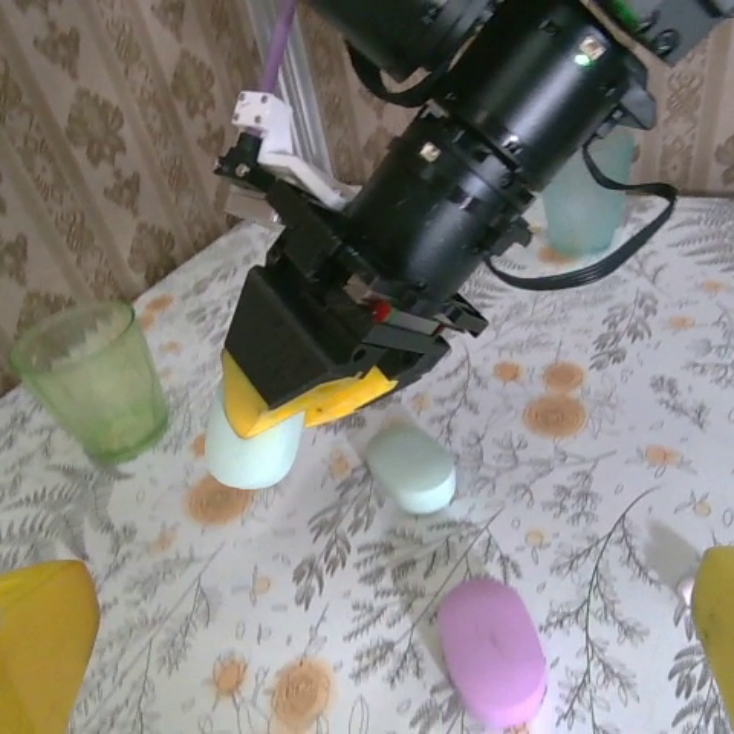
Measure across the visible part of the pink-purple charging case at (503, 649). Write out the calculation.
Physical size ≈ 4.0 cm
Edges: (447, 668), (537, 638)
Apparent size = sqrt((537 - 447)^2 + (668 - 638)^2) = 95 px
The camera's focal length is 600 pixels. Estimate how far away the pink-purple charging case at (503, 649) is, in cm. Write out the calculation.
Distance = focal length * physical size / apparent size = 600 * 4.0 / 95 = 25.3 cm
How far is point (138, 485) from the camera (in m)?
0.40
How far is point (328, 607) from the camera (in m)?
0.31
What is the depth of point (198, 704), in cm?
27.7
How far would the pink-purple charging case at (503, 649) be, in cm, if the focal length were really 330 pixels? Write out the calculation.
Distance = focal length * physical size / apparent size = 330 * 4.0 / 95 = 13.9 cm
